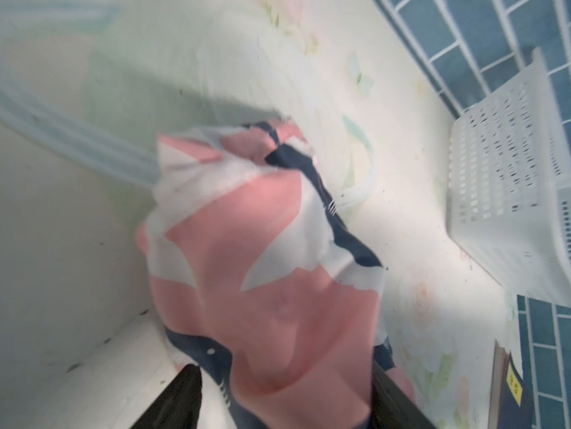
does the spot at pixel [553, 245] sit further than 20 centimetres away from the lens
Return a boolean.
True
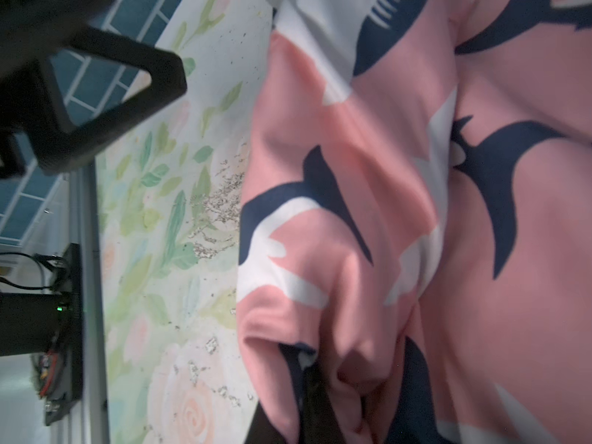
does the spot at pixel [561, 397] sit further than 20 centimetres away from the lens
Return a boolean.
False
